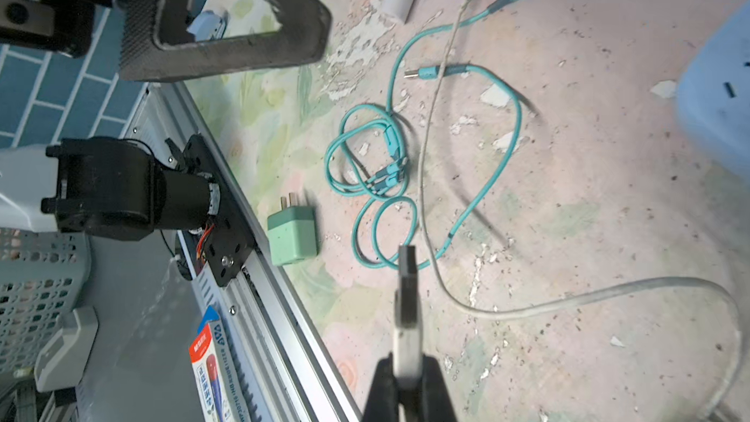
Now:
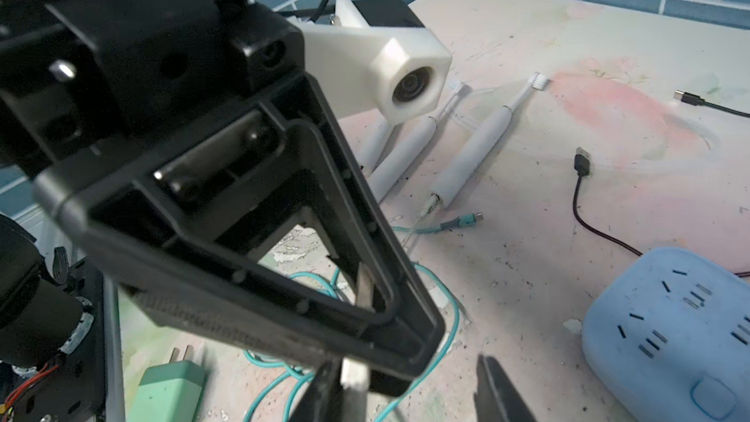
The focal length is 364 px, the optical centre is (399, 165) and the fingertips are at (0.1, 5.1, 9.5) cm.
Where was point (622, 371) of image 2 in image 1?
[724, 137]
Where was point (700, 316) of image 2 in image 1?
out of view
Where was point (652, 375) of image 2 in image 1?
out of view
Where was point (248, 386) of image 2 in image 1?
[347, 212]
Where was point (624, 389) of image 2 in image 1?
[726, 155]
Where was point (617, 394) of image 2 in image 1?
[718, 158]
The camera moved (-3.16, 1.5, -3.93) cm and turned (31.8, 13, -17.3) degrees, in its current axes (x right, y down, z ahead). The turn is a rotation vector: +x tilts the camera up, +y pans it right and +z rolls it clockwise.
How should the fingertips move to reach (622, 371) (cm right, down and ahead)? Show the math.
In image 1: (724, 137)
Lens distortion: small, but non-square pixels can throw off triangulation
Depth by eye ~ 20.6 cm
Right of the camera ~ 12.6 cm
Down from the camera ~ 10.9 cm
From the fingertips = (right, down, depth) - fingertips = (12.6, 10.9, 20.6) - (0.1, 5.1, 9.5) = (12.5, 5.8, 11.1) cm
Would closing now pinch that exact spot? no
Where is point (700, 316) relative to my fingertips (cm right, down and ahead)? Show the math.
In image 1: out of view, so can't triangulate
Depth by eye ~ 21.4 cm
Right of the camera ~ 17.8 cm
Down from the camera ~ 8.2 cm
From the fingertips = (right, down, depth) - fingertips = (17.8, 8.2, 21.4) - (0.1, 5.1, 9.5) = (17.7, 3.1, 11.9) cm
Would closing now pinch that exact spot? no
